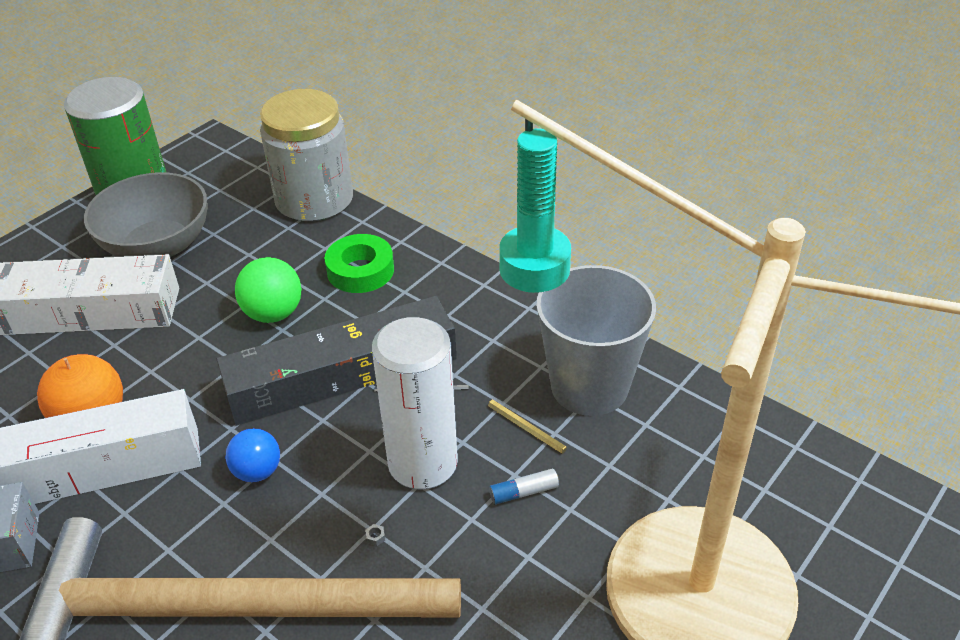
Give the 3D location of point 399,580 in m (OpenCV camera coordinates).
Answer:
(-0.054, 0.173, 0.662)

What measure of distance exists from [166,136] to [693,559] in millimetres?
2368

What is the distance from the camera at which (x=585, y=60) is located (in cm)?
294.6

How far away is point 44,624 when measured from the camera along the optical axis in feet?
2.107

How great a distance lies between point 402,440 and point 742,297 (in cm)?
161.2

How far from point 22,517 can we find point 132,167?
0.402 meters

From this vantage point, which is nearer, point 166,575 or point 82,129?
point 166,575

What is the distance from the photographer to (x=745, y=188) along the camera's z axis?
2.470 metres

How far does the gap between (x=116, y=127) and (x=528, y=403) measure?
48.0 centimetres

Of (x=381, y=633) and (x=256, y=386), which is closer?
(x=381, y=633)

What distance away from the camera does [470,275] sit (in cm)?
92.0

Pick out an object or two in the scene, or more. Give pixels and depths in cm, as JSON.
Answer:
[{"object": "nut", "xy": [375, 530], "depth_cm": 71.6}]

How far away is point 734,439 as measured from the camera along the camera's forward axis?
55.3 centimetres

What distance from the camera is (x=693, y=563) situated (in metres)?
0.652

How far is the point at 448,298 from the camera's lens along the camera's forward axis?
0.898m

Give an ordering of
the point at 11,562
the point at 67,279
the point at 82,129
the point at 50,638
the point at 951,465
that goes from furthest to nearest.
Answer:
the point at 951,465
the point at 82,129
the point at 67,279
the point at 11,562
the point at 50,638

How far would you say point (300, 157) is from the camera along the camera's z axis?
0.926m

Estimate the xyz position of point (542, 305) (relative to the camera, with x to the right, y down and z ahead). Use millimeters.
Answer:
(48, -11, 764)
